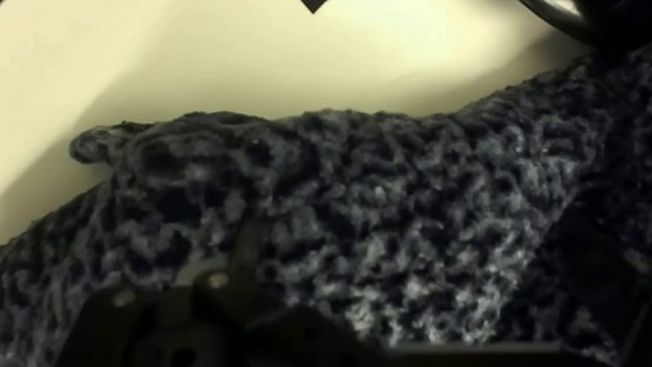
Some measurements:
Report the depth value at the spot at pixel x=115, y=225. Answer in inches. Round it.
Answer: 6 in.
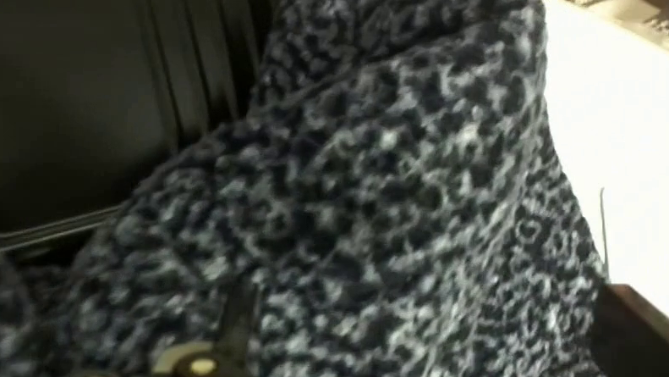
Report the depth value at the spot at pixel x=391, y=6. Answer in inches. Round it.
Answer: 10 in.
